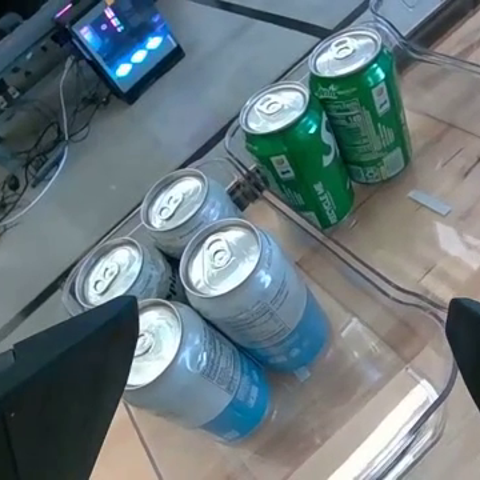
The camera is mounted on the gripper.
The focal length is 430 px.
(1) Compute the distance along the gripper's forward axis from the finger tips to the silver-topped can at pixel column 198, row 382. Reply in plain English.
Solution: 11.0 cm.
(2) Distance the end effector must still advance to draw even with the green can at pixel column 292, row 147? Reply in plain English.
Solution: 22.2 cm along the approach axis.
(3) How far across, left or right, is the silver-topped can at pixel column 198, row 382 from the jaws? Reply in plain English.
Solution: 4.2 cm to the left or so.
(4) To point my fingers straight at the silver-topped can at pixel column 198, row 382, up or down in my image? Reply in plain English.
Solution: Looks like down.
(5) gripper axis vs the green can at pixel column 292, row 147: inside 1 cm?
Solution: no
